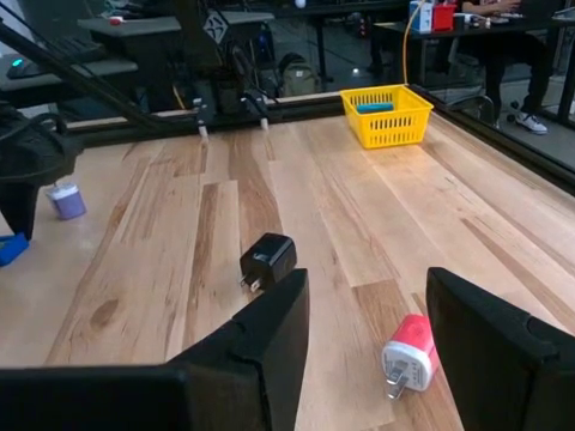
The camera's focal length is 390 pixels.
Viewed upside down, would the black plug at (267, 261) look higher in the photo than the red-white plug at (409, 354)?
no
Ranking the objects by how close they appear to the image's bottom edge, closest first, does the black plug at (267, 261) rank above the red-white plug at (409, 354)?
no
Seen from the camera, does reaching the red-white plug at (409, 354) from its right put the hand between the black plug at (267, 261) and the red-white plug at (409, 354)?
no
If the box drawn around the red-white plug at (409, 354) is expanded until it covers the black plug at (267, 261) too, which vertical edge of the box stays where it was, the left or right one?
right
